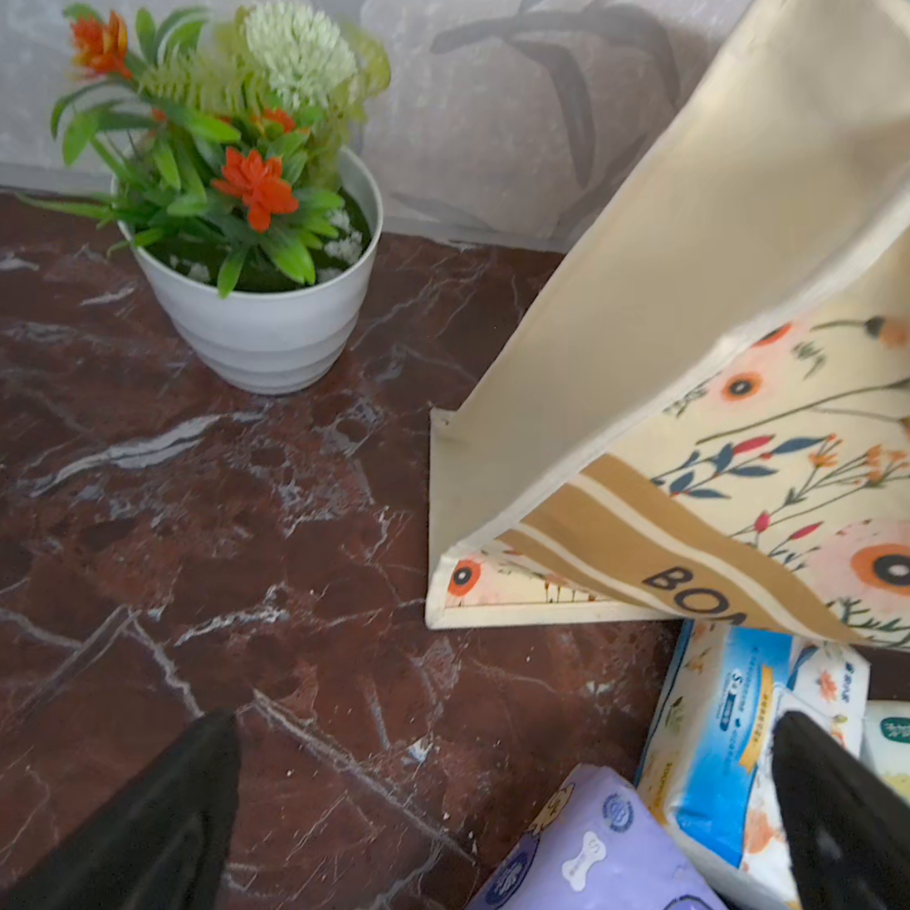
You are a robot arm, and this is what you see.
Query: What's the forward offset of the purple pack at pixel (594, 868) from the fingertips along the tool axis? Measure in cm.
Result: 7.7
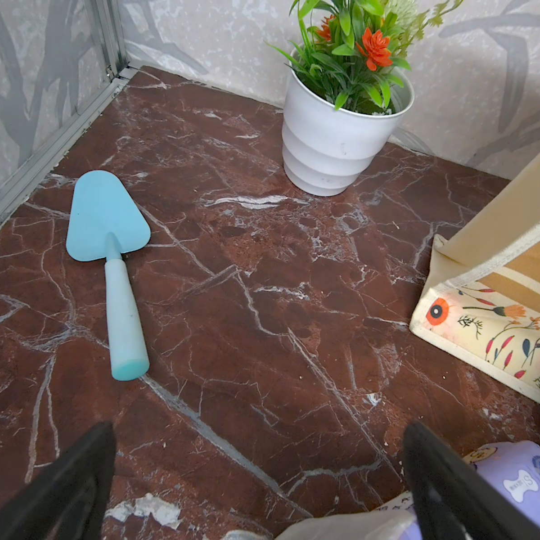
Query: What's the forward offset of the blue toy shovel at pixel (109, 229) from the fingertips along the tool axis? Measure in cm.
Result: 21.3
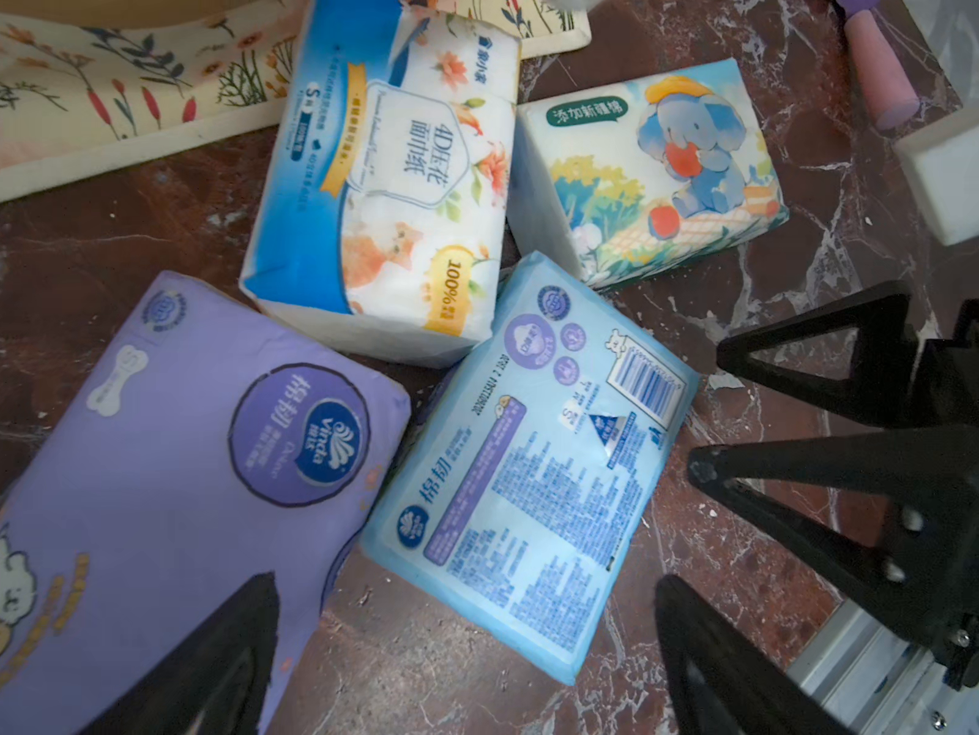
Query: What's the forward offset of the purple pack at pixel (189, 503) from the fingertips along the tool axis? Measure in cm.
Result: 3.6
